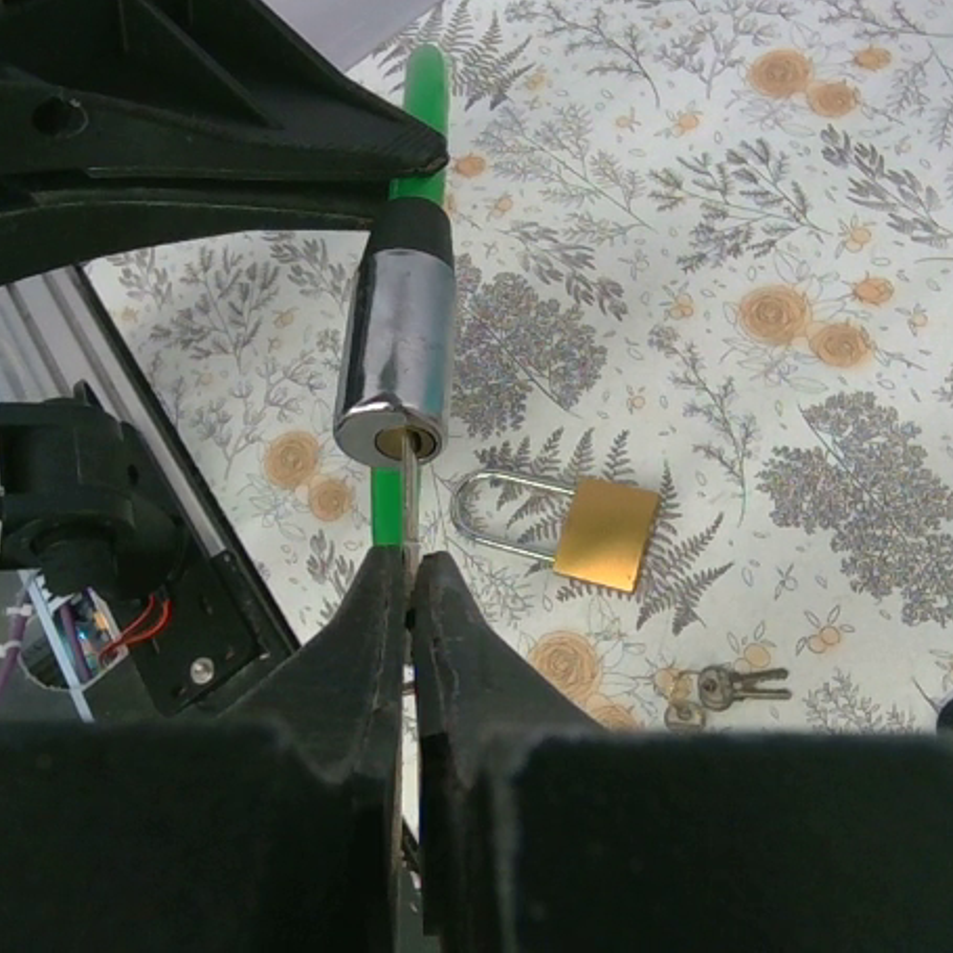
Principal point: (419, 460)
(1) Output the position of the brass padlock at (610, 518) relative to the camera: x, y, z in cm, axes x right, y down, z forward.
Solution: (10.3, 3.1, 48.9)
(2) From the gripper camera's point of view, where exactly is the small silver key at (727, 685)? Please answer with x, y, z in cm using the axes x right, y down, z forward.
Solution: (15.5, 11.3, 45.5)
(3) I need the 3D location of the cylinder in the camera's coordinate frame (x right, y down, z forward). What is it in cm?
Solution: (-0.4, -1.4, 16.4)
